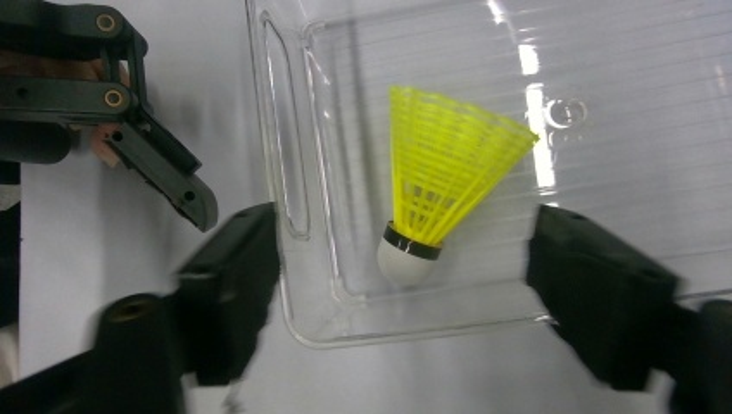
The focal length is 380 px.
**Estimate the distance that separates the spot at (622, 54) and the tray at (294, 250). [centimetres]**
19.2 centimetres.

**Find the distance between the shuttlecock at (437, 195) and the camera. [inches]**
6.2 inches.

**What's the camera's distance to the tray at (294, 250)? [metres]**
0.195 metres.

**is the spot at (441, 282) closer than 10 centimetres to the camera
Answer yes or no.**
No.

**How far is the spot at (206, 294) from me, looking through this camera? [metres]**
0.066 metres.

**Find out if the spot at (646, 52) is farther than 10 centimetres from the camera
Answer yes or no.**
Yes.

